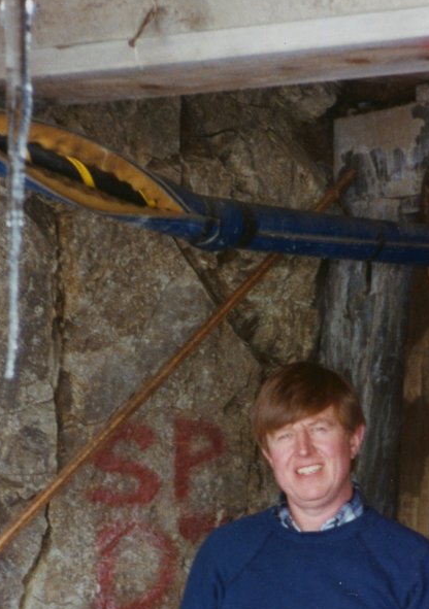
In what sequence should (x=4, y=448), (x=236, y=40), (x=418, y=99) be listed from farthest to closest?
1. (x=418, y=99)
2. (x=4, y=448)
3. (x=236, y=40)

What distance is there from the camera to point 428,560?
100 inches

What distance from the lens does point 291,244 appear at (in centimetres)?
326

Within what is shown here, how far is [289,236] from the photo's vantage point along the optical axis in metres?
3.22

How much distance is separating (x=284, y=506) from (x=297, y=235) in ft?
2.71

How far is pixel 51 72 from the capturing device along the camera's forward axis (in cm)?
255

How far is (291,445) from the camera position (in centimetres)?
265

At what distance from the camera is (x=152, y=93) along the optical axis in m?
2.68

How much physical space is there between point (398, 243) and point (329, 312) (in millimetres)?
565

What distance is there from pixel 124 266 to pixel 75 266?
0.16 meters

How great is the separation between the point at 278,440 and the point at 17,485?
3.04ft

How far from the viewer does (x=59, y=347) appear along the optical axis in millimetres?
3397

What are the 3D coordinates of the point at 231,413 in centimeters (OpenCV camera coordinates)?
(5, 35, 373)

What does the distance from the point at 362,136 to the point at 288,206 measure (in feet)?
1.23

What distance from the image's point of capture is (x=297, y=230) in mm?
3241

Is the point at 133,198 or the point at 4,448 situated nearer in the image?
the point at 133,198

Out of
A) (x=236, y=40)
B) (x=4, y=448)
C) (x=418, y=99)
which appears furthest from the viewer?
(x=418, y=99)

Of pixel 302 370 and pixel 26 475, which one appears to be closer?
pixel 302 370

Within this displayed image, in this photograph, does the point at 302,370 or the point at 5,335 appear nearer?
the point at 302,370

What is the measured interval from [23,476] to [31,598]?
351 mm

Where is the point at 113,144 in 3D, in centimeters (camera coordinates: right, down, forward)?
(-30, -47, 355)

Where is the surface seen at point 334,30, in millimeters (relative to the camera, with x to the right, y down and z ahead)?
(230, -521, 2269)

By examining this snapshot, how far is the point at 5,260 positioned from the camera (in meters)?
3.26
